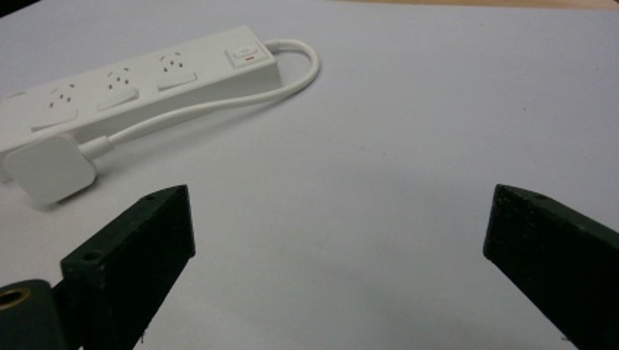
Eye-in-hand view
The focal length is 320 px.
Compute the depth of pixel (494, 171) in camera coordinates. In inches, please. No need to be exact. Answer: 7 inches
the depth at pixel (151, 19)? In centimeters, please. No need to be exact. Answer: 41 centimeters
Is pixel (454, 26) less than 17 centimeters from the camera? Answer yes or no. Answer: no
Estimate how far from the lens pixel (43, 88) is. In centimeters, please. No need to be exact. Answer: 26 centimeters
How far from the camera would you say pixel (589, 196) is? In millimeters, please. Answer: 159 millimeters
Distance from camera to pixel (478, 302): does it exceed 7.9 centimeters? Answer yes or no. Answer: yes
